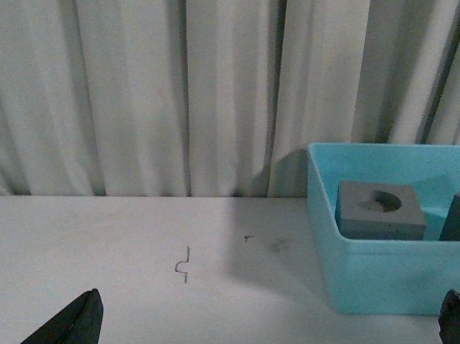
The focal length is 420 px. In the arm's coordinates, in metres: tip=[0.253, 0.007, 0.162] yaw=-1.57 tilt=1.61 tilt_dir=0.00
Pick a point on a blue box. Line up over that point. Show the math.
Blue box: at (374, 276)
Where the gripper would land: below the picture
Offset right in the picture ≈ 0.145 m
Offset up in the picture ≈ 0.252 m
Picture right, in the arm's axes = (cos(yaw), sin(yaw)) = (cos(-1.57), sin(-1.57)) = (0.001, -1.000)
Picture up, in the arm's axes = (-sin(yaw), cos(yaw)) = (1.000, 0.001)
Move = offset right · picture right + offset up · picture up = 0.145 · (0.001, -1.000) + 0.252 · (1.000, 0.001) = (0.252, -0.145) m
New position = tip + move = (0.253, 0.007) + (0.252, -0.145) = (0.505, -0.138) m
Length of the move = √(0.252² + (-0.145)²) = 0.291 m
Lined up already (within 0.02 m)? 0.291 ≥ 0.02, so no
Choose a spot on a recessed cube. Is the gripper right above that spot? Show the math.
Recessed cube: at (372, 211)
Where the gripper would land: below the picture
Offset right in the picture ≈ 0.163 m
Offset up in the picture ≈ 0.333 m
Picture right, in the arm's axes = (cos(yaw), sin(yaw)) = (cos(-1.57), sin(-1.57)) = (0.001, -1.000)
Picture up, in the arm's axes = (-sin(yaw), cos(yaw)) = (1.000, 0.001)
Move = offset right · picture right + offset up · picture up = 0.163 · (0.001, -1.000) + 0.333 · (1.000, 0.001) = (0.333, -0.163) m
New position = tip + move = (0.253, 0.007) + (0.333, -0.163) = (0.586, -0.156) m
Length of the move = √(0.333² + (-0.163)²) = 0.371 m
Lined up (within 0.02 m)? 0.371 ≥ 0.02, so no
